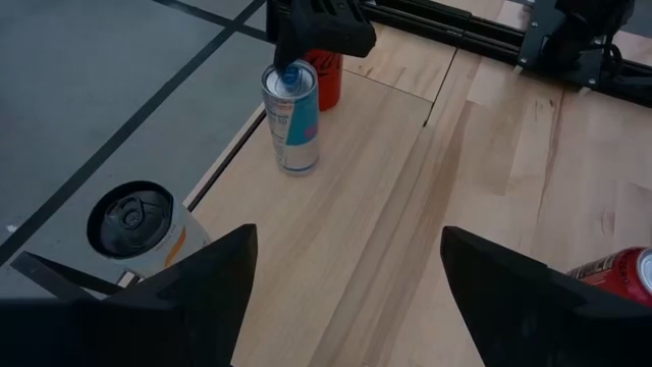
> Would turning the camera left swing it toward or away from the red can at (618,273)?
away from
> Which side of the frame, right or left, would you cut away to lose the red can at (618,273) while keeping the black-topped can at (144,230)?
right
